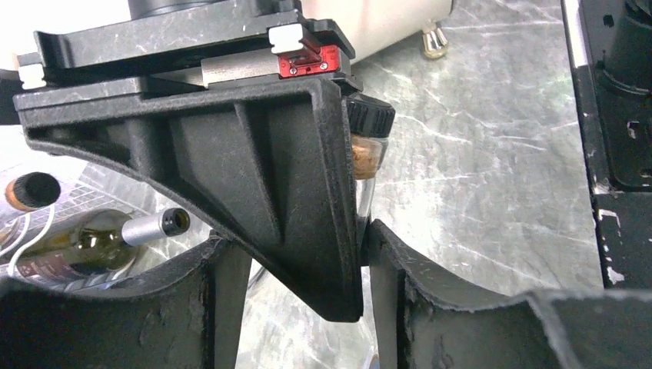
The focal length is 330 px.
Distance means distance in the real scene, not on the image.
The point at (251, 187) and the point at (610, 236) are 0.24 m apart.
From the camera's viewpoint, the closer of the point at (58, 115) and the point at (184, 349) is the point at (184, 349).
The z-distance from the camera to the point at (610, 236) is 0.21 m.
The point at (251, 187) lies at roughly 0.10 m from the camera.
In the real scene, the point at (184, 349) and the point at (492, 129) are separated by 0.29 m, point to point.
The offset in depth of the point at (492, 129) relative to the point at (189, 308) is 0.21 m.
The estimated depth of the point at (101, 149) from the camera is 0.10 m.
